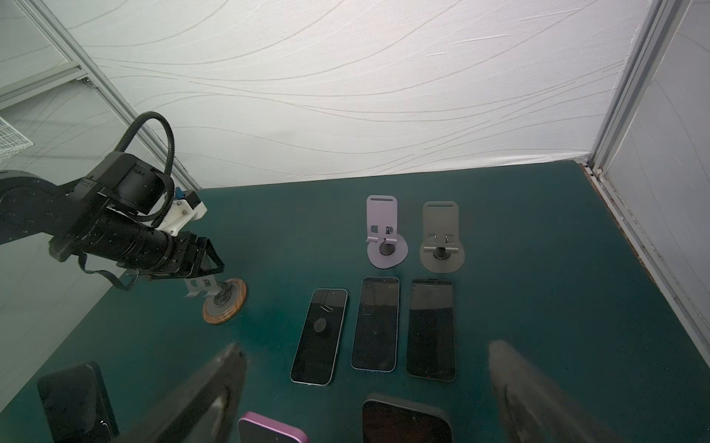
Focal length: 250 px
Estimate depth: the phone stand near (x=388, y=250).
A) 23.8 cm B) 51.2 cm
B
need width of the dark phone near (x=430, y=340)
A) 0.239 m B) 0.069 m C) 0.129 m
B
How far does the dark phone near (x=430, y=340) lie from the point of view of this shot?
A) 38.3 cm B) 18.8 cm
A
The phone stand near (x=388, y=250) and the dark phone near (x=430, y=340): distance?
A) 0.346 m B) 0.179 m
B
